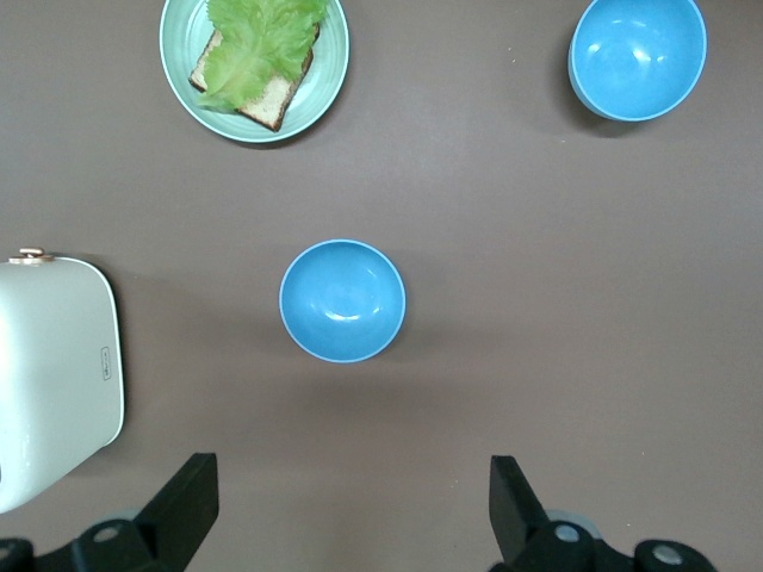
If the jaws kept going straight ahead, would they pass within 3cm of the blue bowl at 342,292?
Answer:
no
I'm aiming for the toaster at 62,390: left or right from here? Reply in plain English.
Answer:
In the photo, the toaster at 62,390 is found to the left of the gripper.
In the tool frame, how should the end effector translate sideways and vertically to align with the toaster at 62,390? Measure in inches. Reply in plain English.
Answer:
Aligning the claw with the toaster at 62,390 in the gripper's frame takes 11.9in to the left and 2.3in down.
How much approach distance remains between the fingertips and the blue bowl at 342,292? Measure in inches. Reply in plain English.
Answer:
In the pointing direction, the distance still to close between the jaws and the blue bowl at 342,292 is 14.8in.
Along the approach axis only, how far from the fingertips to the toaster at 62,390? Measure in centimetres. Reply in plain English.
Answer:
To be level with the toaster at 62,390, the gripper must still advance 27.5cm.
